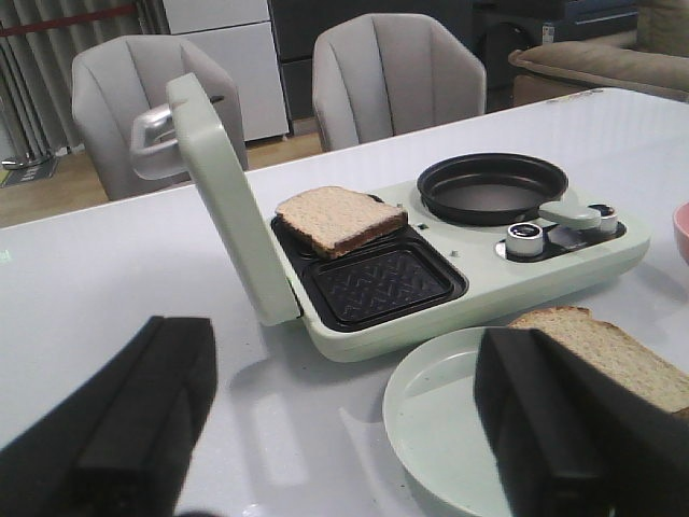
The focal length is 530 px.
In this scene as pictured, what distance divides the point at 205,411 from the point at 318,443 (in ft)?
1.099

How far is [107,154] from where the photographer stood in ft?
5.001

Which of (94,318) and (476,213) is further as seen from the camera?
(94,318)

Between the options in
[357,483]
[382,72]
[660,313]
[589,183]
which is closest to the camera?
[357,483]

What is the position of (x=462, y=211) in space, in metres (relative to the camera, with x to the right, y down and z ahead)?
(0.122, -0.024, 0.550)

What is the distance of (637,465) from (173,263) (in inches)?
26.29

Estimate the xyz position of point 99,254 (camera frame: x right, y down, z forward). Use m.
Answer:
(-0.337, 0.028, 0.728)

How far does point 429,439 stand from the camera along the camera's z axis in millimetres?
395

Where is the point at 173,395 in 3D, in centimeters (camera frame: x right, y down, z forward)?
(-2.7, 2.5, 8.3)

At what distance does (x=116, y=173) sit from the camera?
1.558 m

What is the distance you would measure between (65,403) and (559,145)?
91.7 cm

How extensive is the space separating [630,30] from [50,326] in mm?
2226

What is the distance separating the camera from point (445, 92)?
1435 millimetres

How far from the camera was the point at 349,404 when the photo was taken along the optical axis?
43.9cm

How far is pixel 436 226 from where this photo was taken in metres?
0.560

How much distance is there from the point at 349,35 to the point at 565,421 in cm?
144.1

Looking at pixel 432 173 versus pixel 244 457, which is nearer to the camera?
pixel 244 457

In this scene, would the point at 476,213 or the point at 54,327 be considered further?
the point at 54,327

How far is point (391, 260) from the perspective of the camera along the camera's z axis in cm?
52.4

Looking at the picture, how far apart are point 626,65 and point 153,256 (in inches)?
58.11

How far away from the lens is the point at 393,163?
2.960 ft

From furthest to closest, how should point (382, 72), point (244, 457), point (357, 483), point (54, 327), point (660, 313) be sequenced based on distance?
point (382, 72) → point (54, 327) → point (660, 313) → point (244, 457) → point (357, 483)

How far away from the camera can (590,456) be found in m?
0.075
